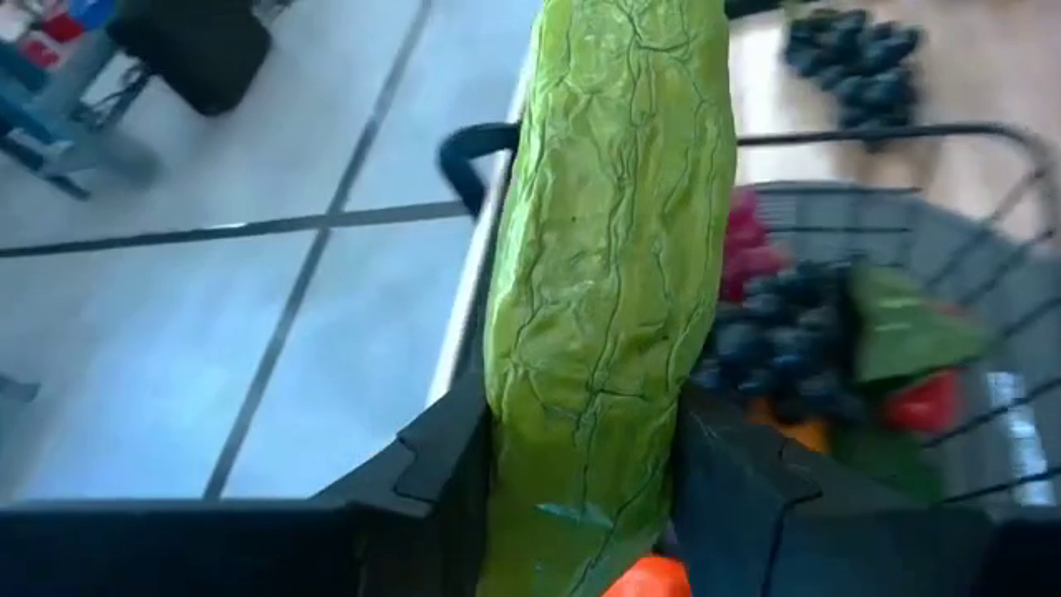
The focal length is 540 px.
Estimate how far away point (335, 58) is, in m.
2.789
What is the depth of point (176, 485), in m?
1.698
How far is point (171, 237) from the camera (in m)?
2.505
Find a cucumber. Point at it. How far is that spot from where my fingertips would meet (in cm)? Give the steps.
Where the fingertips would meet: at (583, 398), depth ~ 11.0 cm
Cucumber: at (612, 284), depth ~ 8.2 cm
Ahead = object depth - fingertip depth = 8.2 - 11.0 = -2.8 cm
Right of the fingertips ~ 0.2 cm
Down from the fingertips ~ -2.2 cm
Total distance = sqrt(ahead**2 + right**2 + down**2) = sqrt((-2.8)**2 + 0.2**2 + (-2.2)**2) = 3.6 cm
